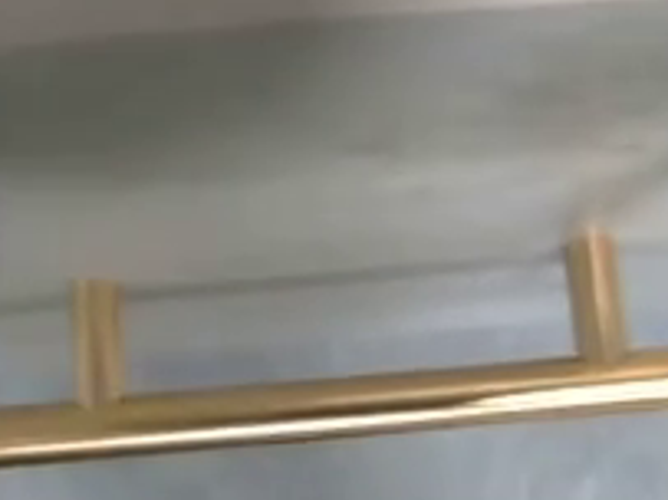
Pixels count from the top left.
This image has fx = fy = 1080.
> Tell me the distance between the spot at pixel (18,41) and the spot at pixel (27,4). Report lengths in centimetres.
0.4 centimetres
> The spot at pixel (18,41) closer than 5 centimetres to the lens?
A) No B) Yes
A
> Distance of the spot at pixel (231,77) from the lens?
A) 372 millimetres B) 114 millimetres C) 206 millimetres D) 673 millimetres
B
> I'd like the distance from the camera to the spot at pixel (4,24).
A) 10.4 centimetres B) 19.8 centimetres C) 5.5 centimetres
A
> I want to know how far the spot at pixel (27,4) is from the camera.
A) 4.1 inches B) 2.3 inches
A
